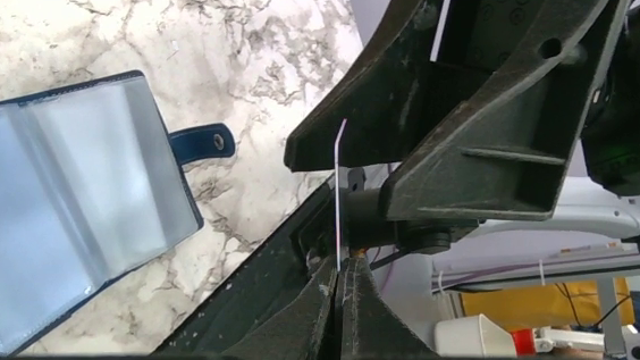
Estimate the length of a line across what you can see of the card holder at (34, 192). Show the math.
True size ≈ 10.2 cm
Edges: (28, 97), (74, 307)
Size in the image = √((74 - 28)² + (307 - 97)²) = 215 px
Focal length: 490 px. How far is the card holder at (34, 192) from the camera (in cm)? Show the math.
Distance from the camera = focal length · true size / size in the image = 490 · 10.2 / 215 = 23.2 cm
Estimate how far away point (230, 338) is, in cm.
35.4
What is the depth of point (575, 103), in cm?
18.3
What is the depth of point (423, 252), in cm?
47.5
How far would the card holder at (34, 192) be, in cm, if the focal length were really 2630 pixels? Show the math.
Distance from the camera = focal length · true size / size in the image = 2630 · 10.2 / 215 = 124.8 cm
